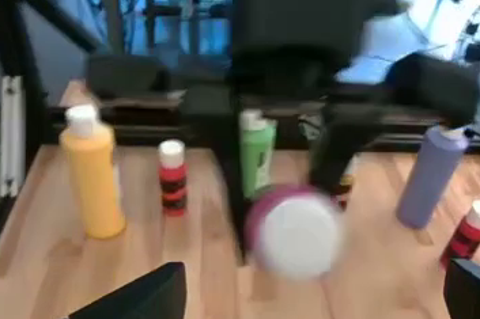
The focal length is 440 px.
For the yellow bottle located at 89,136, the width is 4 centimeters.
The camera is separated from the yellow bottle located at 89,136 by 44 centimeters.
